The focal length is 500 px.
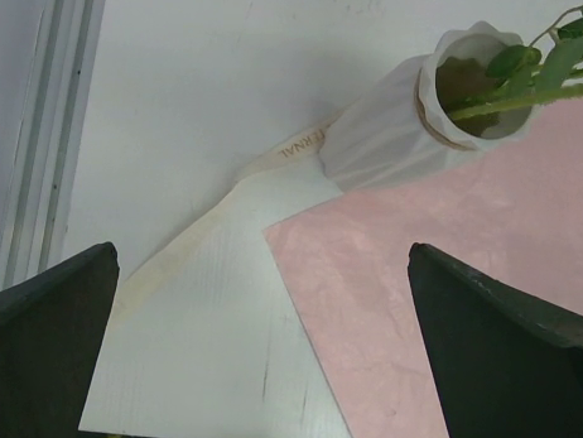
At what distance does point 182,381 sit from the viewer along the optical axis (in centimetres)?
46.8

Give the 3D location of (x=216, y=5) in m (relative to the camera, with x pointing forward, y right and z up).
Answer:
(0.488, -0.076, 0.216)

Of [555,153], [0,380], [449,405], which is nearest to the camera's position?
[0,380]

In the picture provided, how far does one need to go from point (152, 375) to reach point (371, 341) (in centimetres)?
21.3

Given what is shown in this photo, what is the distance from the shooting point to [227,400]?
0.473 meters

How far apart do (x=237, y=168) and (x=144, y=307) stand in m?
0.160

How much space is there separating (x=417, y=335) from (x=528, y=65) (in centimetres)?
31.0

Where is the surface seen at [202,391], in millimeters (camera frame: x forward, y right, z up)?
(470, -84, -163)

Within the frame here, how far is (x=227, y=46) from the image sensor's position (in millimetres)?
488

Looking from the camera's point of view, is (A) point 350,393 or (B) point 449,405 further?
(A) point 350,393

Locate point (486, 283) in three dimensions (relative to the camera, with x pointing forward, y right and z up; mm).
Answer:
(109, 42, -14)

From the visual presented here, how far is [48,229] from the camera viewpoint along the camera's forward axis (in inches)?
18.45

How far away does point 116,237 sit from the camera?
46.4 cm

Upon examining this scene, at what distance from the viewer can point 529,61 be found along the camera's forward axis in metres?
0.262

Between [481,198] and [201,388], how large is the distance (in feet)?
1.106

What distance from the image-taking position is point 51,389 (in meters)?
0.104

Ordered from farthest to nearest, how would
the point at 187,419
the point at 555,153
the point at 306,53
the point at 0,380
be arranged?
the point at 555,153 → the point at 306,53 → the point at 187,419 → the point at 0,380

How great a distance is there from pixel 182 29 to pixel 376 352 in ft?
1.226

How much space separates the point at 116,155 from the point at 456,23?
0.379 metres

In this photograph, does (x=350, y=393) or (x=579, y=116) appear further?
(x=579, y=116)

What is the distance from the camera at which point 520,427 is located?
88 millimetres

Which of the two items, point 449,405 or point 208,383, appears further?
point 208,383

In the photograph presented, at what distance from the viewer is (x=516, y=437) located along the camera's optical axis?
0.089m
